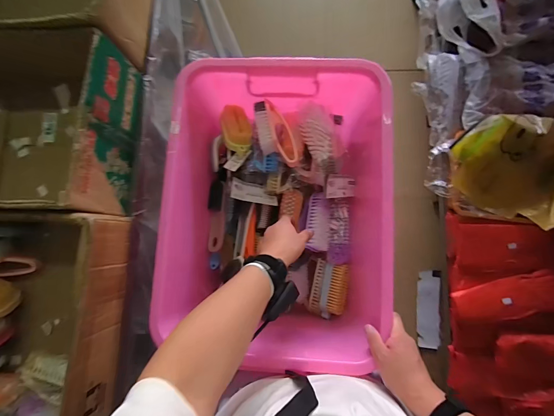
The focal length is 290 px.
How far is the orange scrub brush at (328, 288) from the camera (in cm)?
67.2
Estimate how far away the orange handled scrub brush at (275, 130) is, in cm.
60.3
